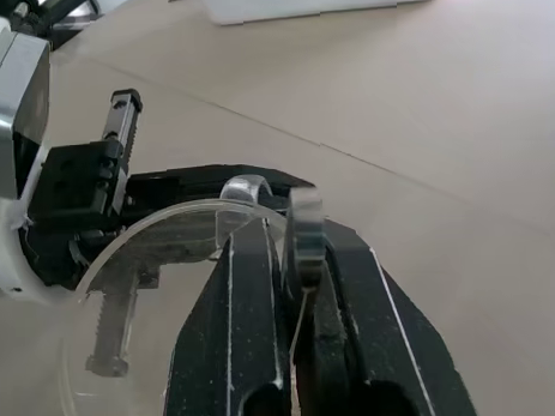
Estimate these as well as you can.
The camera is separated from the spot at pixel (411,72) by 34.4 centimeters.
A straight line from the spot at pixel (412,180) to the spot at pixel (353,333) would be 22.5 centimeters long.
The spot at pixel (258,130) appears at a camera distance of 35.4 centimeters.
